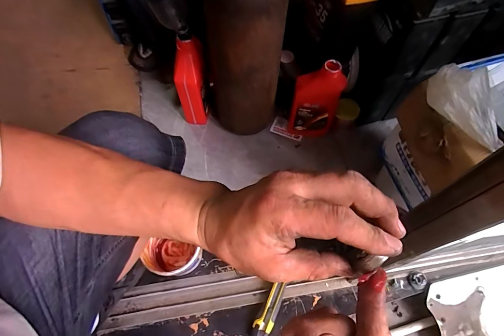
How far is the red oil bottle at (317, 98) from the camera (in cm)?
73.0
